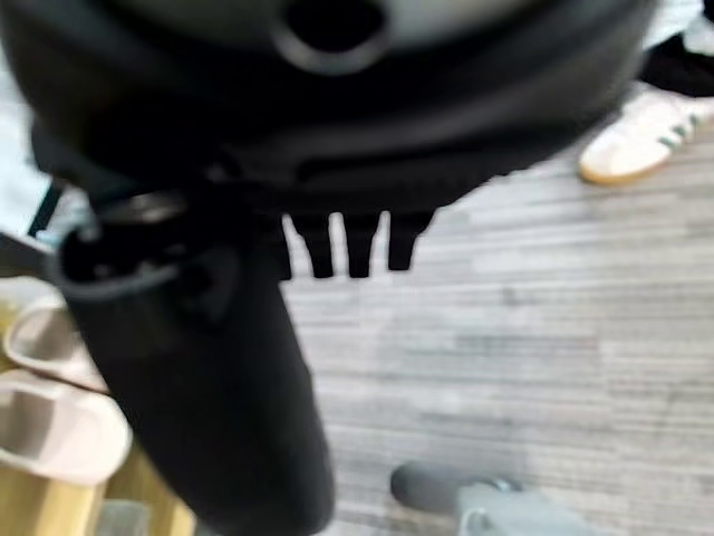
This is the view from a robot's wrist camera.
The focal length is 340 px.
Question: How far does the camera sit from pixel 175,288?
Answer: Approx. 6.4 cm.

Question: Which one is closer up, pixel 196,303 or pixel 302,296?
Answer: Pixel 196,303.

Question: Pixel 57,478 closer than pixel 507,328? (yes/no)
Answer: Yes.

Question: How far away from the viewer does pixel 180,474 sit?
Answer: Approx. 8.0 cm.

